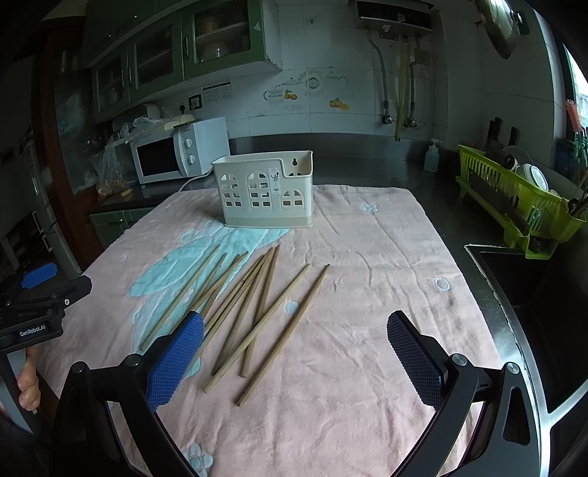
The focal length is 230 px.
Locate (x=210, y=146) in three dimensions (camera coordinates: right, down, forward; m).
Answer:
(-0.382, -0.476, 0.919)

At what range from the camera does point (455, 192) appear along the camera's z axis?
2.195 feet

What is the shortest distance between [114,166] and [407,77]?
164.2cm

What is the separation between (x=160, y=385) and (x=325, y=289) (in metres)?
0.271

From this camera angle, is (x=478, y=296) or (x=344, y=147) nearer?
(x=478, y=296)

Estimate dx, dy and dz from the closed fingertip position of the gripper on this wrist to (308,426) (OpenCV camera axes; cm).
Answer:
(1.4, 13.0, 3.5)

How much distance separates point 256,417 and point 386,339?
6.64 inches

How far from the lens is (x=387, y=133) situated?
990 mm

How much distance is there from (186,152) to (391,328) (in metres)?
1.009

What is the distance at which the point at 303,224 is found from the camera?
0.456 meters

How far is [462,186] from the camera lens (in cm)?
60.9

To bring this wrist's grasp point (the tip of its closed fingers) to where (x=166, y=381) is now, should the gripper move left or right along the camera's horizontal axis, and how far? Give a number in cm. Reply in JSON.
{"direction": "left", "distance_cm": 4.9}

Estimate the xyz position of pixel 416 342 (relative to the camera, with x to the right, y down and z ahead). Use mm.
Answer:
(50, 37, 76)

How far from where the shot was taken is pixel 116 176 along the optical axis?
94.8 centimetres

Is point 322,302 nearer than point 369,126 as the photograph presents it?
Yes

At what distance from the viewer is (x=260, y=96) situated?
38.56 inches

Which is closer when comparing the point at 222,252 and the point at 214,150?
the point at 222,252

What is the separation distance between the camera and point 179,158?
0.846 m

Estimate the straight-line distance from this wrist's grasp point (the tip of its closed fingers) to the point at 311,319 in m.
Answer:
0.155

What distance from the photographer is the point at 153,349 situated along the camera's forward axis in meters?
0.070

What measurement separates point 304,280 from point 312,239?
0.108m

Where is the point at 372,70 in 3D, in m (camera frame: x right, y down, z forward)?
(0.392, -0.888, 0.805)

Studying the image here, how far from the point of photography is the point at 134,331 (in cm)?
25.7

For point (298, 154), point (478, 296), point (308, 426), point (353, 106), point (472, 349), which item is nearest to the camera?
point (308, 426)

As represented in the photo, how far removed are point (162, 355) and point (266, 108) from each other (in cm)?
123.2

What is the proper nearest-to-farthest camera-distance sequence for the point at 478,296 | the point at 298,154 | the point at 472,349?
the point at 472,349
the point at 478,296
the point at 298,154

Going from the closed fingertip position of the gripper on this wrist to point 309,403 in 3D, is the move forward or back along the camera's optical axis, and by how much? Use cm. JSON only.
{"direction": "forward", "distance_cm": 5.6}
